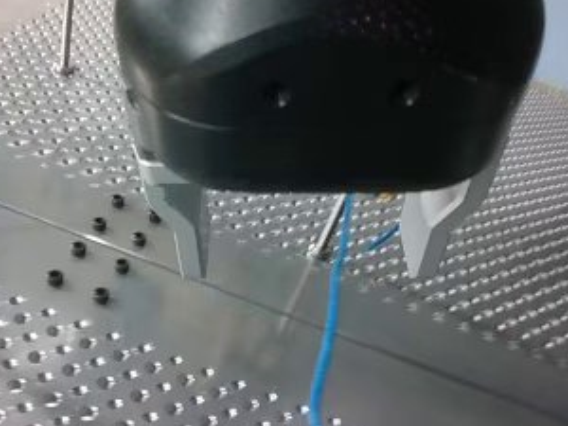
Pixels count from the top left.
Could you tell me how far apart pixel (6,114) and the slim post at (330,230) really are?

About 11.2 in

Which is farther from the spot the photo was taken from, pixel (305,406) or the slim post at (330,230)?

The slim post at (330,230)

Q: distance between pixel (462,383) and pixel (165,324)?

About 8.1 in

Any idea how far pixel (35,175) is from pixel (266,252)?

About 7.2 in

